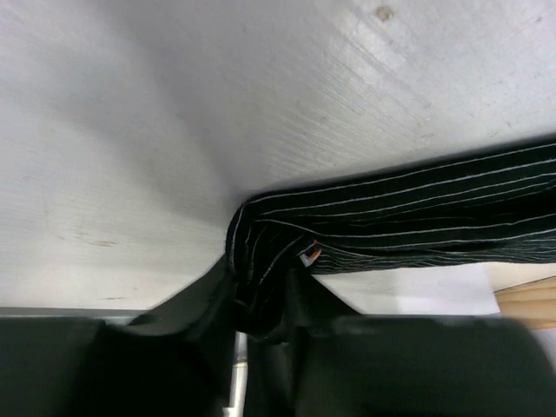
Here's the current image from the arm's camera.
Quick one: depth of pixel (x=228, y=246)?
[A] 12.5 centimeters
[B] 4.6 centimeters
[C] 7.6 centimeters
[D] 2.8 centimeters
A
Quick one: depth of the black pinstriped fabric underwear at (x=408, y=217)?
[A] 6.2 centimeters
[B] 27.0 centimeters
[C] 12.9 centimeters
C
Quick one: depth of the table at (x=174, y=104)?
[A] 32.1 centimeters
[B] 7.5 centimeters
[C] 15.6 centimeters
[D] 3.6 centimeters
B
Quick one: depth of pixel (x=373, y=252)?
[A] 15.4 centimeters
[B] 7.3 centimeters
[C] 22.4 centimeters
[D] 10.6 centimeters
A
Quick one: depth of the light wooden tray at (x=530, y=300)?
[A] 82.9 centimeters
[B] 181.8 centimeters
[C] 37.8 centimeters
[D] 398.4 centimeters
C
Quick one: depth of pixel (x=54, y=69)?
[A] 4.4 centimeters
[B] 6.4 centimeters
B
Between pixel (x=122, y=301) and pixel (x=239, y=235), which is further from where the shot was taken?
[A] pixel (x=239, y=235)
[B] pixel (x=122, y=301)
B
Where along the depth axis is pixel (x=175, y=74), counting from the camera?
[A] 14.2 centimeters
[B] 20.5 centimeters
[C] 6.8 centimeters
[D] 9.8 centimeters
C
